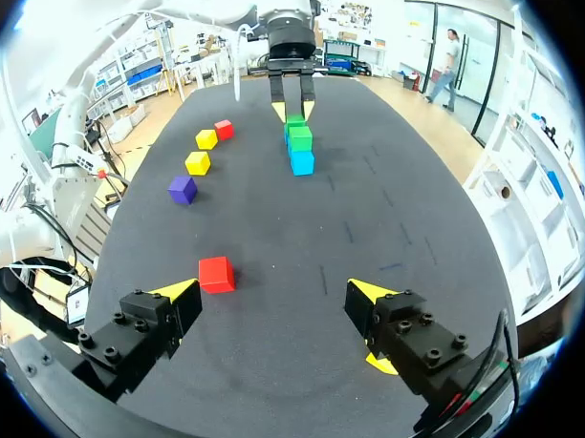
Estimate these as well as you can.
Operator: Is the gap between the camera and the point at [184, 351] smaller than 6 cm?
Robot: no
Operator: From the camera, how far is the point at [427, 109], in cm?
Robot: 246.9 cm.
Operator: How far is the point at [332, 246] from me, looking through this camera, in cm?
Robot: I'd say 23.9 cm.
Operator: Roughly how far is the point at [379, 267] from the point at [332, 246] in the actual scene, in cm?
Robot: That's roughly 6.3 cm.
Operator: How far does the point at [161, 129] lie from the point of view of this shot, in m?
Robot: The camera is 1.954 m from the point at [161, 129].
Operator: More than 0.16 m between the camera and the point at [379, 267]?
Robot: yes
